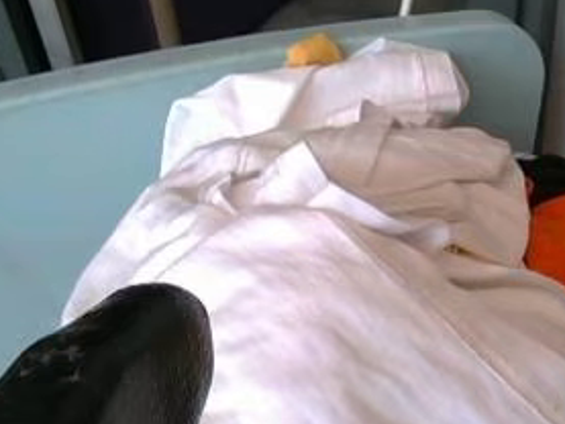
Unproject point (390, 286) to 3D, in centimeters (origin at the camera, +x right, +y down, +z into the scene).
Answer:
(3.0, 2.0, 22.6)

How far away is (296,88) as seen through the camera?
41.2cm

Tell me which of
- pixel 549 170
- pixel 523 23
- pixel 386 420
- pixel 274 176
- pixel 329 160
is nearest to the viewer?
pixel 386 420

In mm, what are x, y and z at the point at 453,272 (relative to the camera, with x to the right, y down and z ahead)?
(52, 18, 249)

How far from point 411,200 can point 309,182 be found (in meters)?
0.059

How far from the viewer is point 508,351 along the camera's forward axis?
21.9 cm

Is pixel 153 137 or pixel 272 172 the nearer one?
pixel 272 172

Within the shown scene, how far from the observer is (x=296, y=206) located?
25.1 cm

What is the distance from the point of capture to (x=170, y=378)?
0.304 feet

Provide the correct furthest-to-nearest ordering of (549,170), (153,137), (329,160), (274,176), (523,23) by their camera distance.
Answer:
(523,23) > (153,137) > (549,170) > (329,160) > (274,176)

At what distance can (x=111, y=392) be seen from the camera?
0.248 ft

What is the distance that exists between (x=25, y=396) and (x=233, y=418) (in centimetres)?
14.9

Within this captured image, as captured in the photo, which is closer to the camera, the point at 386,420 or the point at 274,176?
the point at 386,420

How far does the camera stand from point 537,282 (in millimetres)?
253

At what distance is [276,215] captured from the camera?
0.252 metres

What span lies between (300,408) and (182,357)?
119 millimetres

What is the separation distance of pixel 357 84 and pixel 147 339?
0.338m

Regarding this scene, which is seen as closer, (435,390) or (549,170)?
(435,390)

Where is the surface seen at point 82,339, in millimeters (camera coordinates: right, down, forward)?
(-19, 12, 83)

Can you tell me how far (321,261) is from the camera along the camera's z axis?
23.3 centimetres

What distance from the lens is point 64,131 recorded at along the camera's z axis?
1.458 ft

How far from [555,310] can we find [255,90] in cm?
21.6

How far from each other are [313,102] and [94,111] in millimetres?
113
